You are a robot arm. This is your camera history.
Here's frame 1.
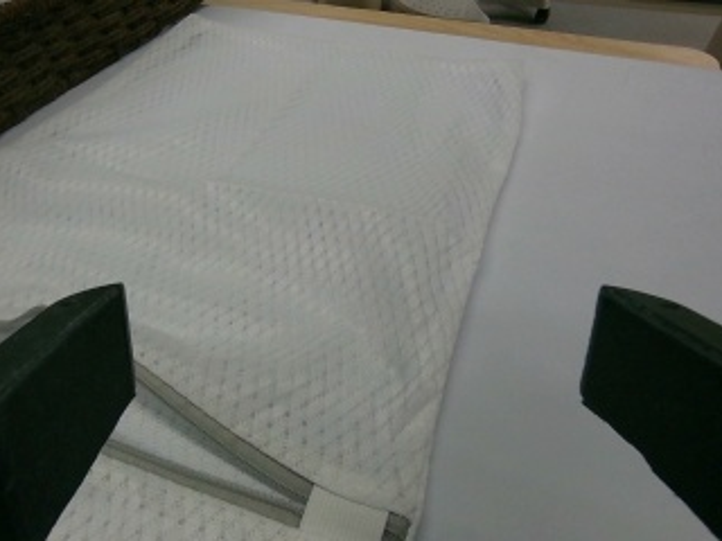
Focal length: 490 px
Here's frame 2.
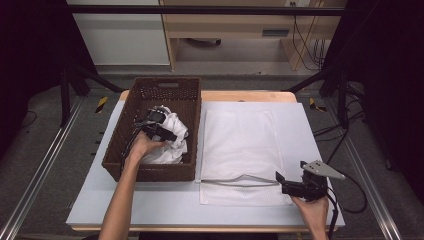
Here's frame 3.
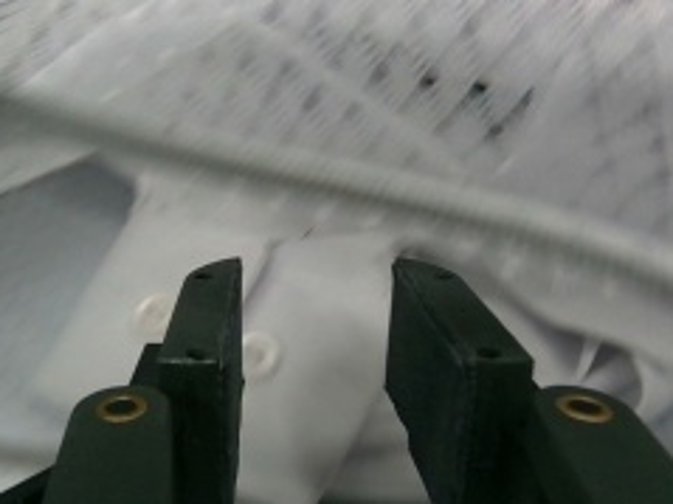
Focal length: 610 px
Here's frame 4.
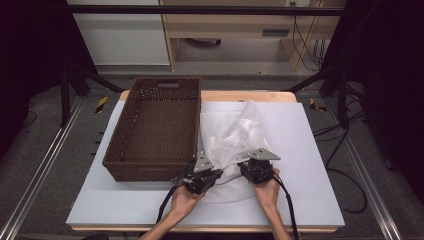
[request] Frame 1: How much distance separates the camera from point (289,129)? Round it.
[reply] Around 30 cm
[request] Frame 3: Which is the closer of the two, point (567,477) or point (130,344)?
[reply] Point (567,477)
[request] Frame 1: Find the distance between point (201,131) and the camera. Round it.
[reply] Around 29 cm
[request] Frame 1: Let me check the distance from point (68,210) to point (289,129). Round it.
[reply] Around 13 cm
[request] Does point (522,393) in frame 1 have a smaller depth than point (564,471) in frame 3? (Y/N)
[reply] N
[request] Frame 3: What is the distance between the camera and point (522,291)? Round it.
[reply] Around 16 cm
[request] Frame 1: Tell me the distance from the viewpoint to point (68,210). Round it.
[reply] Around 24 cm
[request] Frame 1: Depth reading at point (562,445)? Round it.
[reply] Around 17 cm
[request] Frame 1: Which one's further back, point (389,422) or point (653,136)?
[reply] Point (653,136)
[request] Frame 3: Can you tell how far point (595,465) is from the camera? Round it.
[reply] Around 6 cm
